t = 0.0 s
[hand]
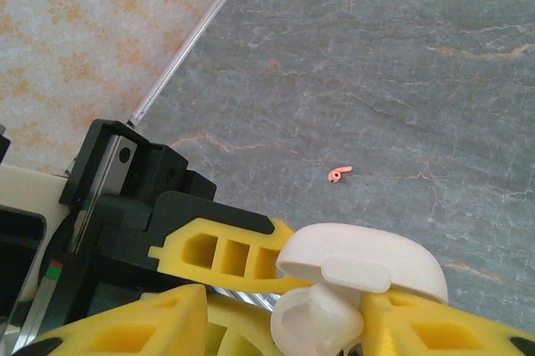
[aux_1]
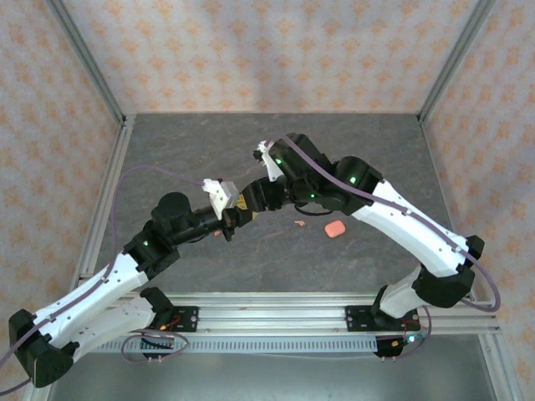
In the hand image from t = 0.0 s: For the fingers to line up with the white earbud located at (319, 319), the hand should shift 0.9cm to the right.
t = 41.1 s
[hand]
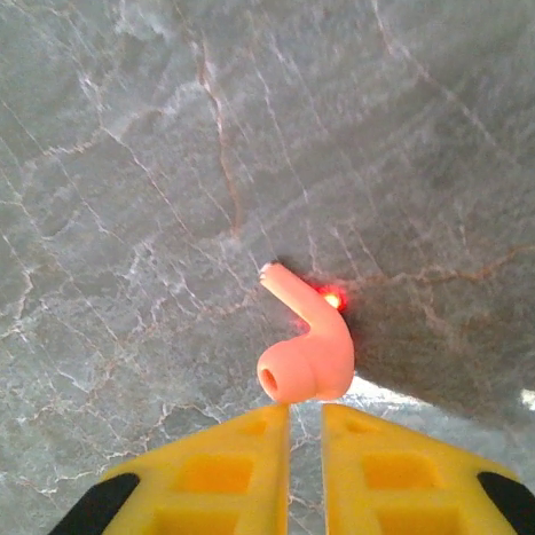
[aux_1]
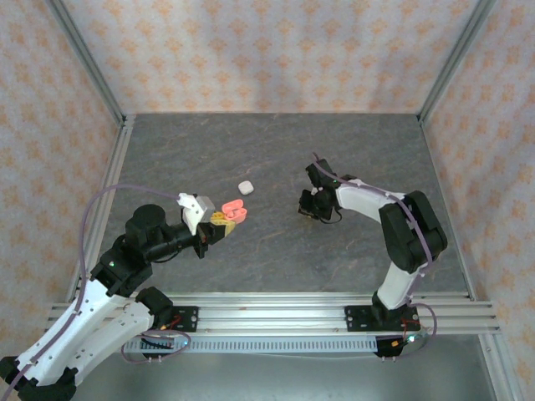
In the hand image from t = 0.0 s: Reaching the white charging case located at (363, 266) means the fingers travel 2.0cm to the right, 1.4cm up and 0.2cm back.
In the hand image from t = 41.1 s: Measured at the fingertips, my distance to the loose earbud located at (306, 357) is 1.4cm.
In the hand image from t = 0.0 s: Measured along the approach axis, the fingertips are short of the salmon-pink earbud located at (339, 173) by 32.1cm.
